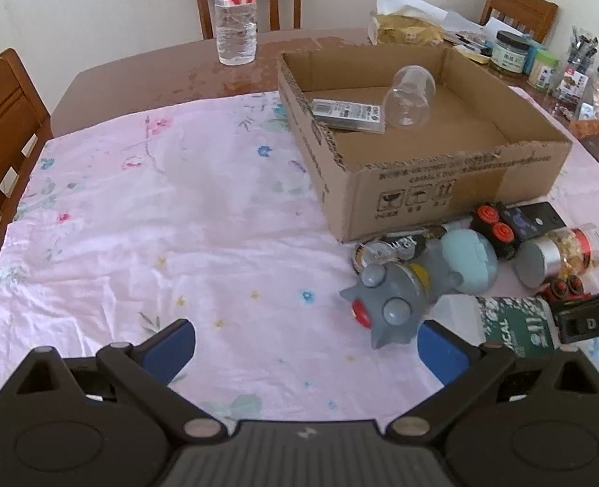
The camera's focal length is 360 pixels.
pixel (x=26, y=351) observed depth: 20.8 centimetres.
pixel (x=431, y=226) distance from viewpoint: 28.2 centimetres.
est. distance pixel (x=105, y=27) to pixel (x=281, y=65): 109.0 centimetres.
